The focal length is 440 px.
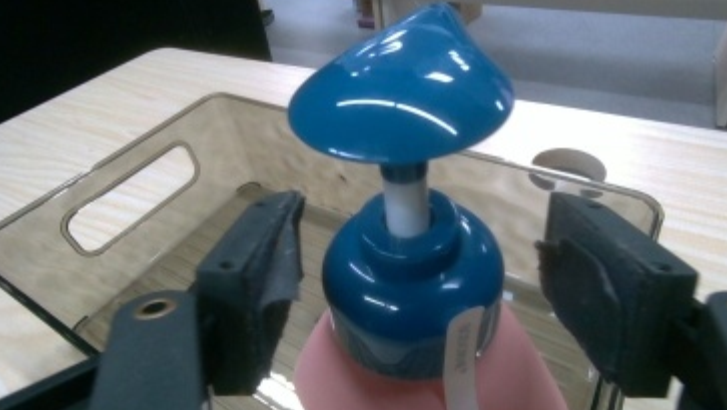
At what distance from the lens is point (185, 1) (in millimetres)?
1244

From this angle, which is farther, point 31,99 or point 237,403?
point 31,99

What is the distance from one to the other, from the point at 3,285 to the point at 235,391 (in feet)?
0.524

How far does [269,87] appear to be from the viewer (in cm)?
46.2

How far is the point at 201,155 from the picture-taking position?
29.3 cm

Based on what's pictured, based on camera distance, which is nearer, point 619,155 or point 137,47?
point 619,155

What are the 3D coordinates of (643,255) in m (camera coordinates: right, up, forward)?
(0.045, -0.008, 0.068)

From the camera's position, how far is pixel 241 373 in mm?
72

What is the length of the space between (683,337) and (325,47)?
2.313 m

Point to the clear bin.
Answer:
(127,197)

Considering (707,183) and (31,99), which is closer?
(707,183)

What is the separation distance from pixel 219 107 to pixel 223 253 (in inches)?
9.41

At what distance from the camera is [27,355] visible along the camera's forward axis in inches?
9.82

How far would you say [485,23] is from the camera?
216.1 centimetres

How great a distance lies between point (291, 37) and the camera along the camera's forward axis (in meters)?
2.362

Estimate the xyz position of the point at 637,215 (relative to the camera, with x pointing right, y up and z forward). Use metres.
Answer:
(0.111, -0.004, 0.171)

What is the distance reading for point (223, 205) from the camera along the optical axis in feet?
1.047

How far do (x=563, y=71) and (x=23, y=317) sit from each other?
187.1 centimetres
